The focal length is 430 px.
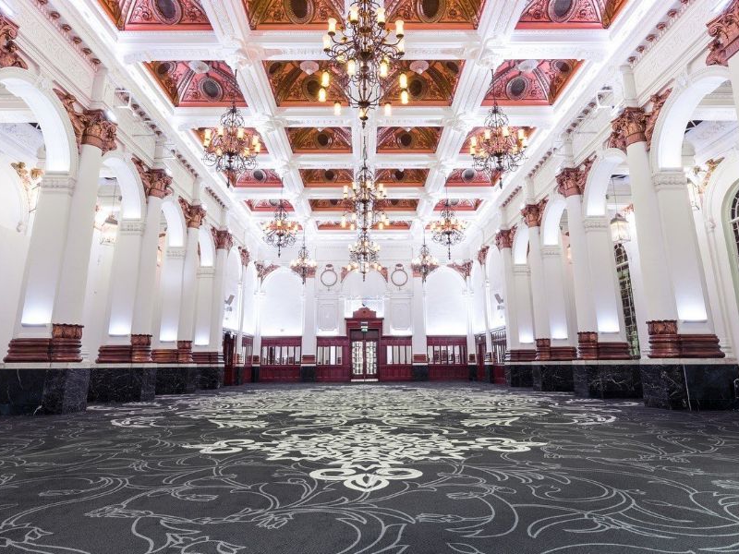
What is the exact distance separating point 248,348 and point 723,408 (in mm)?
14775

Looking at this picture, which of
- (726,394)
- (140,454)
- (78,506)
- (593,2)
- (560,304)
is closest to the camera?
(78,506)

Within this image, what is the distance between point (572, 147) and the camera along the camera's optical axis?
9389mm

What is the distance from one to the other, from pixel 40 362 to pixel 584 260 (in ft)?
31.3

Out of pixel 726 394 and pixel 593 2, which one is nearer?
pixel 726 394

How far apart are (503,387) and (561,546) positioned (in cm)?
1143

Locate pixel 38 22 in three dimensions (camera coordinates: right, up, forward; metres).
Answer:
(-4.47, 3.43, 5.80)

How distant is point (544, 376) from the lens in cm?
1039

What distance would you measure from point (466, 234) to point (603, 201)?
8.94m

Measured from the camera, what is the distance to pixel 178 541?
1.61 m

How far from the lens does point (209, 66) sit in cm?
882

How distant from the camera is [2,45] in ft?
16.2

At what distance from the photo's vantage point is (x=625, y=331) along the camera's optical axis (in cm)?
1116

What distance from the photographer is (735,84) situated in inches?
199

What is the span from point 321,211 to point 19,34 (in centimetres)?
1126

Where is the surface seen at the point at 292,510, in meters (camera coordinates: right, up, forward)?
(-0.35, -1.05, 1.94)

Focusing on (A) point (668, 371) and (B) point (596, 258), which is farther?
(B) point (596, 258)

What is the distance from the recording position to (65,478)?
2475 mm

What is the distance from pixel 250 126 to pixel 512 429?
8.67 metres

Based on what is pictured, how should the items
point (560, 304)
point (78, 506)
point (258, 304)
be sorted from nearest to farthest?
point (78, 506) < point (560, 304) < point (258, 304)

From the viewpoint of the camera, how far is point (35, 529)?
1727 mm

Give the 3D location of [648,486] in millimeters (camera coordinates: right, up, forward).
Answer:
(1477, -1110, 2298)

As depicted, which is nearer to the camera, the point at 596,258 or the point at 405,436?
the point at 405,436
